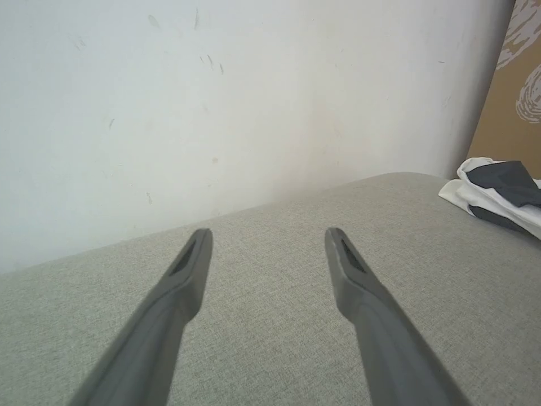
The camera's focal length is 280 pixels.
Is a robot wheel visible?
No
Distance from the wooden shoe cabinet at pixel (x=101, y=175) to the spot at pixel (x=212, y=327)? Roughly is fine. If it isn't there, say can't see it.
can't see it
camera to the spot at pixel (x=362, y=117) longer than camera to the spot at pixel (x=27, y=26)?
Yes
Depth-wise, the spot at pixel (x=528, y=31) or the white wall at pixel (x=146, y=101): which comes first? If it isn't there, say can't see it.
The white wall at pixel (x=146, y=101)
